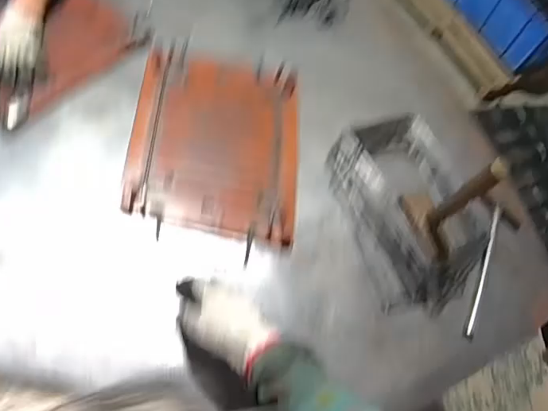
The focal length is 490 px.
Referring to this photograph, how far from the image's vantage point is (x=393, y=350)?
679mm

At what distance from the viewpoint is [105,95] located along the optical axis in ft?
2.366

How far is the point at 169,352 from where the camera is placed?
0.576 m

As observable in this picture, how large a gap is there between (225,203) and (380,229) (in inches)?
9.27

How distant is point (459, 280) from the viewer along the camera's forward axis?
2.456 feet

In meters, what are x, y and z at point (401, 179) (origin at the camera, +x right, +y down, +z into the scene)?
(0.208, -0.047, 0.775)

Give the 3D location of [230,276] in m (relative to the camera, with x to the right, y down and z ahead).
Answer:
(-0.058, 0.095, 0.649)

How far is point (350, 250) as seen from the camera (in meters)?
0.722

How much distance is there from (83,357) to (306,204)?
0.382 meters

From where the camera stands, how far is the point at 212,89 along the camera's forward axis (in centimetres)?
76.4

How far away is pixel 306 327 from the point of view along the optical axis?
2.138 ft

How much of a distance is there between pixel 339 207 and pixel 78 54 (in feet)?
1.563

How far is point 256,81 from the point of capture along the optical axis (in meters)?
0.790

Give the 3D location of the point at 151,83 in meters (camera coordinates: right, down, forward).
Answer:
(-0.178, -0.194, 0.739)

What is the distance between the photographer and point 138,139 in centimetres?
69.1
